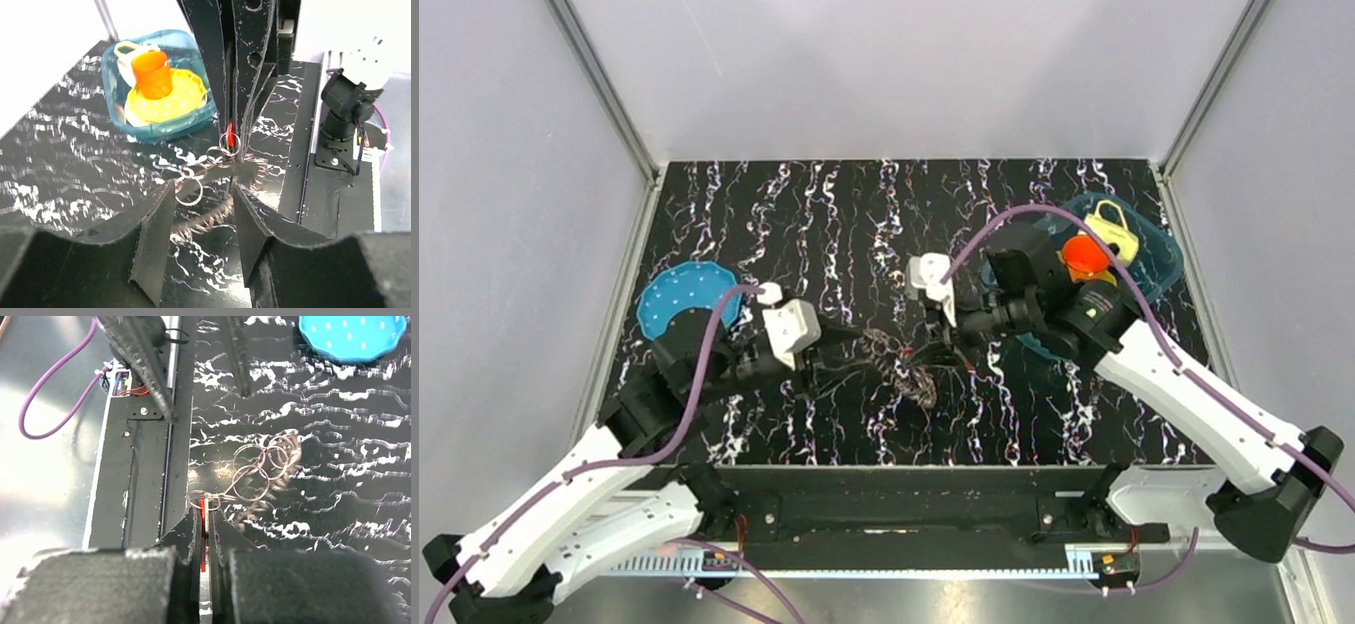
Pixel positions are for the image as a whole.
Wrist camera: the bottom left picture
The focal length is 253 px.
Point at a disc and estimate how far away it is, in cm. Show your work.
Location: (350, 335)
Opposite edges: (305, 340), (399, 340)
Size in the image = 399 - 305 = 94 px
Real size ≈ 16.4 cm
Distance = focal length × real size / size in the image = 253 × 16.4 / 94 = 44.1 cm
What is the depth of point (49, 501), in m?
0.449
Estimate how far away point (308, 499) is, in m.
0.415
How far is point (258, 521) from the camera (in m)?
0.412
